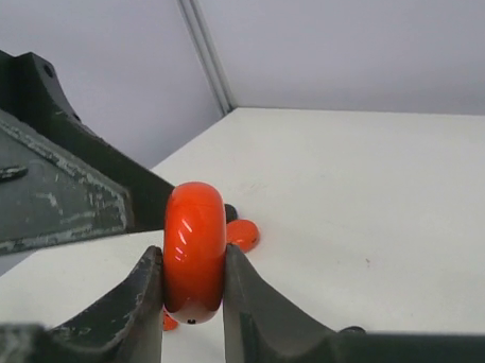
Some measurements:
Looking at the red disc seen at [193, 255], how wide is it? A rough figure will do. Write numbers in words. Nineteen millimetres
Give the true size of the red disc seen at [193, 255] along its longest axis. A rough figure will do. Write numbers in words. Forty-five millimetres
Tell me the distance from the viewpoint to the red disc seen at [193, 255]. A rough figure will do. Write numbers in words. One hundred twenty-two millimetres
